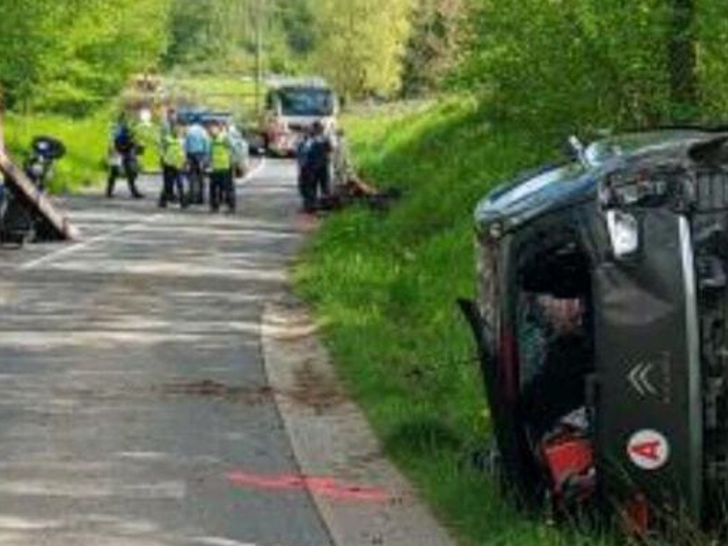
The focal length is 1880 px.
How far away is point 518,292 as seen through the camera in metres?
7.76

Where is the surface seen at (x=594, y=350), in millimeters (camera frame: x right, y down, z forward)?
(881, 297, 7157)

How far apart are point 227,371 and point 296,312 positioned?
450cm

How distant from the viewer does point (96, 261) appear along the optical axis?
75.6 ft

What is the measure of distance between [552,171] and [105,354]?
6.52m

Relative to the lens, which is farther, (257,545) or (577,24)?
(577,24)

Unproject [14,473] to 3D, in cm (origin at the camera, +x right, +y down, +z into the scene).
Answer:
(-171, 98, 929)

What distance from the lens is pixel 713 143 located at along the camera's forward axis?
750 centimetres

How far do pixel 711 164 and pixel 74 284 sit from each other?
13.4m

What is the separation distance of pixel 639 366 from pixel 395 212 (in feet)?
69.3

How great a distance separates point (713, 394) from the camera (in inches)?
272

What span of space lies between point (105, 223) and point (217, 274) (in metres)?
9.89

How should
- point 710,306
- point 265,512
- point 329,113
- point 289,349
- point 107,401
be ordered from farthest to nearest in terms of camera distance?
point 329,113 → point 289,349 → point 107,401 → point 265,512 → point 710,306

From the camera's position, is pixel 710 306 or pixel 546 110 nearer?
pixel 710 306

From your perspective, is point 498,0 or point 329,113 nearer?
point 498,0

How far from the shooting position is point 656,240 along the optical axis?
6.94 m

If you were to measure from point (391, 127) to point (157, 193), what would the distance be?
1918cm

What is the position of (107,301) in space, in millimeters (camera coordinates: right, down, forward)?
(-2470, 272, 18266)

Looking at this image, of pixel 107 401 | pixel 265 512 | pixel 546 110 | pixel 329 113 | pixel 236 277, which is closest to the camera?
pixel 265 512

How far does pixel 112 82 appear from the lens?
6003cm

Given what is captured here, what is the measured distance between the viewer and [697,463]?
22.5 ft

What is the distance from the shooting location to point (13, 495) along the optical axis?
8.72 meters

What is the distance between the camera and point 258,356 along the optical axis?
14546 millimetres
